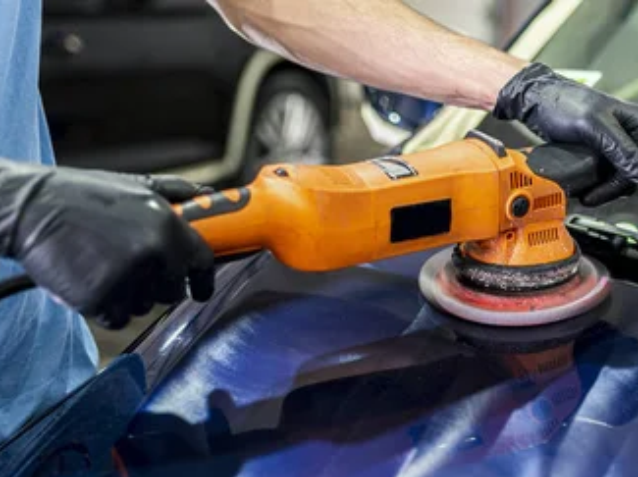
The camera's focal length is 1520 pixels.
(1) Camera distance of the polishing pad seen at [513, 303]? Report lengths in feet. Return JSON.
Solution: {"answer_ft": 4.3}
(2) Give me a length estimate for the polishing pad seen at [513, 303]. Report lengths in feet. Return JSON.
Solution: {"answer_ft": 0.5}
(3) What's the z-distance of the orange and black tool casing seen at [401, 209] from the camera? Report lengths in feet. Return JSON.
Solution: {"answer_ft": 4.2}
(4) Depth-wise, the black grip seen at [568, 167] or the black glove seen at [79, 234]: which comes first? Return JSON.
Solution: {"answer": "black glove"}
